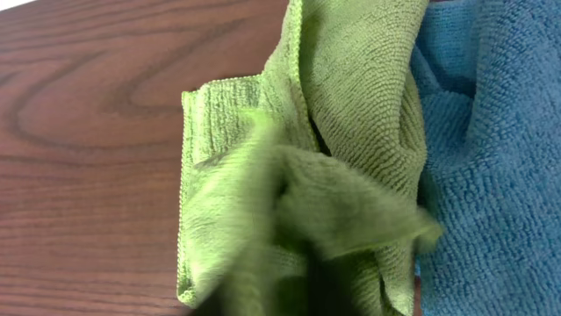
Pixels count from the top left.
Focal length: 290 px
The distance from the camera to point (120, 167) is 0.20 m.
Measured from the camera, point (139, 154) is 0.20 m away.
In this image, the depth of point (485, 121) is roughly 0.09 m.
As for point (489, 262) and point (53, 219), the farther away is point (53, 219).
